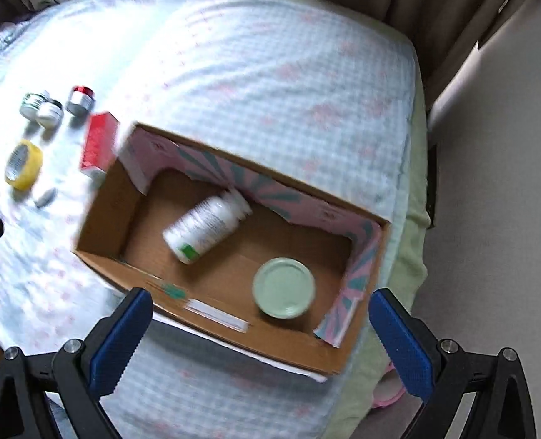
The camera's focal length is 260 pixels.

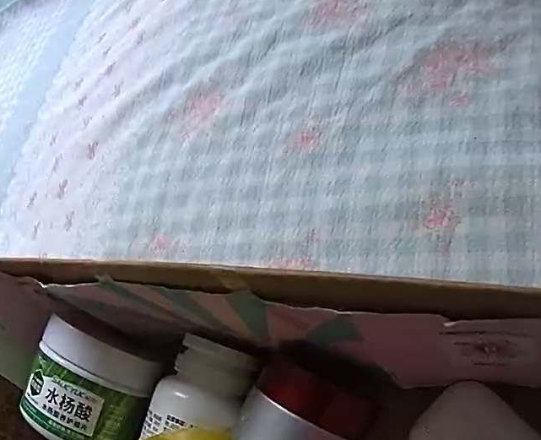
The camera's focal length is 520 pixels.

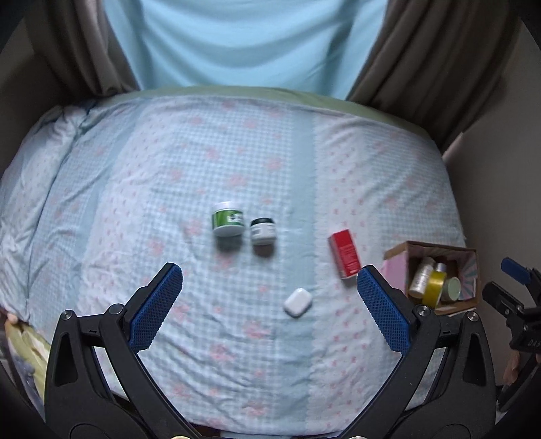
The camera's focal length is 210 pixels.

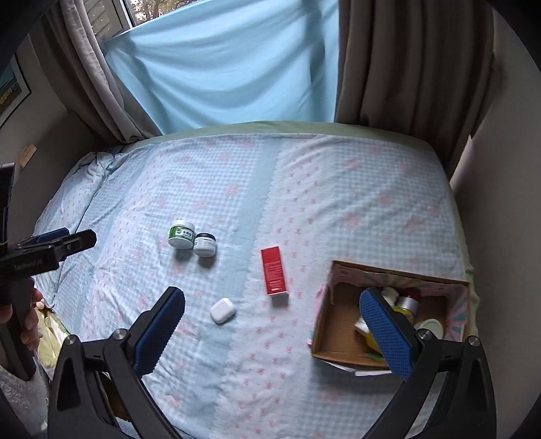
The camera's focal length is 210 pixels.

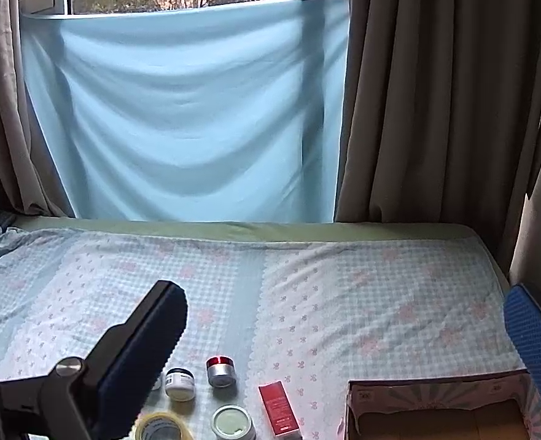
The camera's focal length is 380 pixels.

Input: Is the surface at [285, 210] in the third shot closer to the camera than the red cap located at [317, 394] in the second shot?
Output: no
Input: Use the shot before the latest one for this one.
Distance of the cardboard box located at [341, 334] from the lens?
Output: roughly 36.5 centimetres
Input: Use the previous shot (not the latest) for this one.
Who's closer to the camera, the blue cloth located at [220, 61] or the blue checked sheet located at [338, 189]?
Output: the blue checked sheet
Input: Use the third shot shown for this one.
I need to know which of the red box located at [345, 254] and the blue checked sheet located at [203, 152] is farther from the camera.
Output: the blue checked sheet
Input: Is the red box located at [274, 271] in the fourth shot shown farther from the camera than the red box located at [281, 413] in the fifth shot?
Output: no
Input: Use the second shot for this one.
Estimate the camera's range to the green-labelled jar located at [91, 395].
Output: roughly 22.6 centimetres
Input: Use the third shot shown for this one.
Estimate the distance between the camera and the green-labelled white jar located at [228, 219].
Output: roughly 40.8 centimetres
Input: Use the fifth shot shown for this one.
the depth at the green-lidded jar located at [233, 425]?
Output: roughly 57.5 centimetres
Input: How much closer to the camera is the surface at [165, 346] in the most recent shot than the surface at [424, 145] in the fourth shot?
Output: 46.5 centimetres
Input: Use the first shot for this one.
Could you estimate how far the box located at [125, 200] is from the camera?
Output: roughly 29.4 centimetres
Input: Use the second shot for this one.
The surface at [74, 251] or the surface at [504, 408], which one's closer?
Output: the surface at [504, 408]
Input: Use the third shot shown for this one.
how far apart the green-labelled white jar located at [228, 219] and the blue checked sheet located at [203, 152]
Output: roughly 24.6 centimetres
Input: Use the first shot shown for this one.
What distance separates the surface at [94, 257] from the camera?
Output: roughly 24.7 centimetres
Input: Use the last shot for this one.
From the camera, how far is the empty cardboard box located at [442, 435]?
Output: roughly 51.7 centimetres
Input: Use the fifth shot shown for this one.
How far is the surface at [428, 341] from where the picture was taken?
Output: roughly 69.3 centimetres
